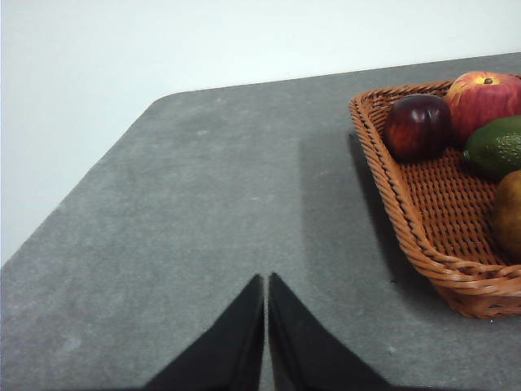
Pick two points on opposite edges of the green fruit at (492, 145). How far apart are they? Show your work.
Real size ≈ 5.0 cm
Opposite edges: (492, 120), (492, 179)
Size in the image = 179 − 120 = 59 px
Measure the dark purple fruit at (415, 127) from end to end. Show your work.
Real size ≈ 6.3 cm
Opposite edges: (411, 94), (420, 159)
Size in the image = √((420 − 411)² + (159 − 94)²) = 66 px
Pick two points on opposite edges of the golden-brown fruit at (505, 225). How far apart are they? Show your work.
Real size ≈ 5.3 cm
Opposite edges: (505, 176), (505, 252)
Size in the image = 252 − 176 = 76 px
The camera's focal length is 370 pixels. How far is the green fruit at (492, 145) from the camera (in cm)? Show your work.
Depth = focal length × real size ÷ size in the image = 370 × 5.0 ÷ 59 = 31.4 cm
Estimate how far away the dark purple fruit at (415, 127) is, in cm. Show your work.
Depth = focal length × real size ÷ size in the image = 370 × 6.3 ÷ 66 = 35.3 cm
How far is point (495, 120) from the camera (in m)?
0.319
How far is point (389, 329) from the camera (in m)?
0.233
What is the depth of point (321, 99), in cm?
59.5
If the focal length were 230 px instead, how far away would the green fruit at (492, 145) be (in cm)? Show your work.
Depth = focal length × real size ÷ size in the image = 230 × 5.0 ÷ 59 = 19.5 cm
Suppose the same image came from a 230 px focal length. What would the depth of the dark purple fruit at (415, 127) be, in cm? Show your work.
Depth = focal length × real size ÷ size in the image = 230 × 6.3 ÷ 66 = 22.0 cm
